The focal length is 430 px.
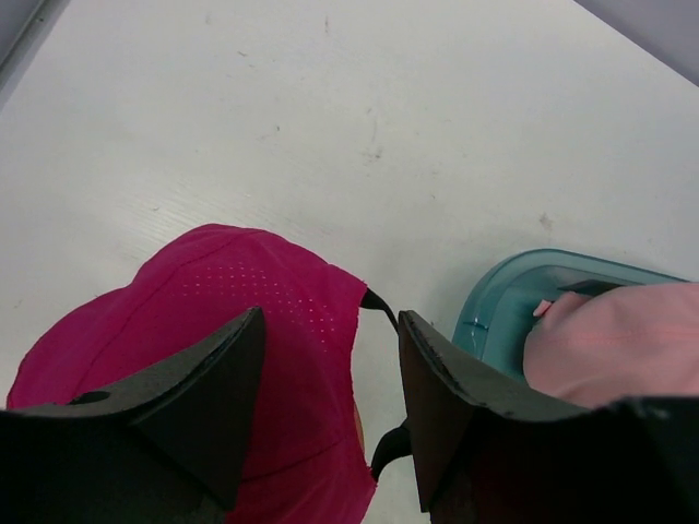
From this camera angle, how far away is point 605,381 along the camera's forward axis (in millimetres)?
335

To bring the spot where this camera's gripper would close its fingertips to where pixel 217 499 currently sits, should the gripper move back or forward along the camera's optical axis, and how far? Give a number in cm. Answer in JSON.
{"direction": "back", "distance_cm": 5.3}

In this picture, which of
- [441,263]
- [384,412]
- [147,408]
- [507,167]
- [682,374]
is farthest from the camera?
[507,167]

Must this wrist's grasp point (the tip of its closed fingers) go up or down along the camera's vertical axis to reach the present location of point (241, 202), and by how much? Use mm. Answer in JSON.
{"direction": "up", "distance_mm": 73}

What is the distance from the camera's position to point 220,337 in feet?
0.366

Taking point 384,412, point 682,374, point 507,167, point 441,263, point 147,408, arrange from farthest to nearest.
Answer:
point 507,167 → point 441,263 → point 384,412 → point 682,374 → point 147,408

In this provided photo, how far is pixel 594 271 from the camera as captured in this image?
0.362m

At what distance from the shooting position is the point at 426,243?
1.353 feet

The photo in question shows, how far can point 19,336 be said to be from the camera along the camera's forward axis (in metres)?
0.319

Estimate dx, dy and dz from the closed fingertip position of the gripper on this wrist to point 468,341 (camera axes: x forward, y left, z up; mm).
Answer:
(178, -97, -40)

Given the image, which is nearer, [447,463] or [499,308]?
[447,463]

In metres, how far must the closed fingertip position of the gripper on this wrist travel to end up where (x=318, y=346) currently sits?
0.017

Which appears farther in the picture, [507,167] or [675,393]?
[507,167]

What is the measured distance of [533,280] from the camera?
1.424 ft

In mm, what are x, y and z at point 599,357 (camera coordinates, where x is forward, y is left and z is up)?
(338, -200, -72)

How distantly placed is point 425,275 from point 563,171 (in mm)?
200

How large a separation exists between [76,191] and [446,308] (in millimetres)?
334

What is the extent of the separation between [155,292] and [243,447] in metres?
0.062

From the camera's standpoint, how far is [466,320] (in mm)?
331

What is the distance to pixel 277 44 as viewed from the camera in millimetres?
391

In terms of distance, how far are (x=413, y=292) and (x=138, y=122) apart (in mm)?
281

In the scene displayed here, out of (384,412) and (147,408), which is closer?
(147,408)

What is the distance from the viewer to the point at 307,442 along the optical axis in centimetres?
15.5

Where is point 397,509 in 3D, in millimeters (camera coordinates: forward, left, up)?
(382, -45, -217)

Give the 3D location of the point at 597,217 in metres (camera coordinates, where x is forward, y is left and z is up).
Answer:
(0.468, -0.275, 0.054)

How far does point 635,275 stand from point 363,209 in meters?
0.246

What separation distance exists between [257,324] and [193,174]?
0.872 ft
